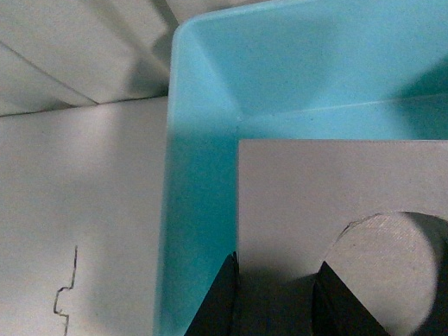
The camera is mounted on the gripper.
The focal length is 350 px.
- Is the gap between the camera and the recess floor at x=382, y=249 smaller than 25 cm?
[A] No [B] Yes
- B
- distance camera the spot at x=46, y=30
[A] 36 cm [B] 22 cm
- B
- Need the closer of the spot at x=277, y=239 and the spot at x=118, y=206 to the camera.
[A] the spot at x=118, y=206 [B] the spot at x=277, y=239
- B
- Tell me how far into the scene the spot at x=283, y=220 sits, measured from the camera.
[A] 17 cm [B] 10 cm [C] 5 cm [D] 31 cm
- B
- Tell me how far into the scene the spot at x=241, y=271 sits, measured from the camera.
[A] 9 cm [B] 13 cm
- A
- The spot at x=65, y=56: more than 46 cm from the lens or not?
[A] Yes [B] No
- B
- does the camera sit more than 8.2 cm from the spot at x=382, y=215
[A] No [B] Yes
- B
